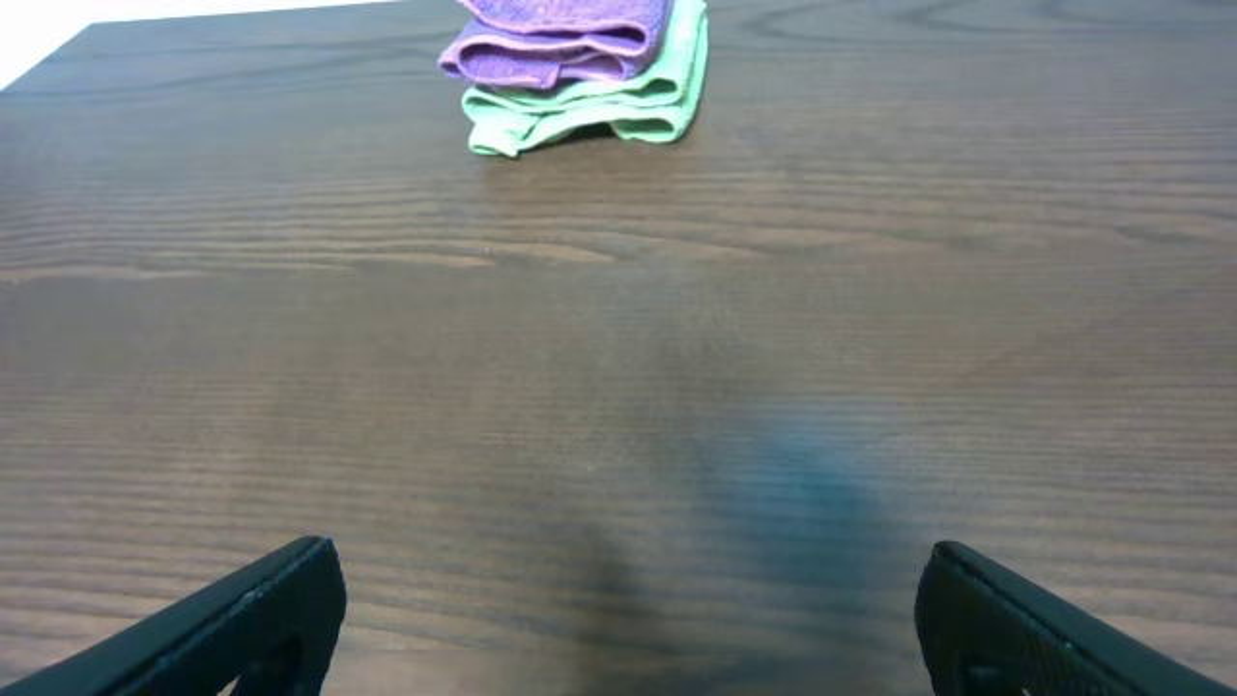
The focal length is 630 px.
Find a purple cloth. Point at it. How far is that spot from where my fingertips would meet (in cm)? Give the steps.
Where the fingertips would meet: at (616, 571), depth ≈ 9.5 cm
Purple cloth: at (534, 41), depth ≈ 34.6 cm
Ahead = object depth − fingertip depth = 34.6 − 9.5 = 25.1 cm
Right of the fingertips ≈ -4.8 cm
Down from the fingertips ≈ -20.4 cm
Straight-line distance = √(ahead² + right² + down²) = √(25.1² + (-4.8)² + (-20.4)²) = 32.7 cm
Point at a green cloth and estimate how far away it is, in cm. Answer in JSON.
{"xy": [646, 105], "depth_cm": 36.1}
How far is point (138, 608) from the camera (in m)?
0.220
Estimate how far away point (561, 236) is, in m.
0.328
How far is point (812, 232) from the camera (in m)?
0.313
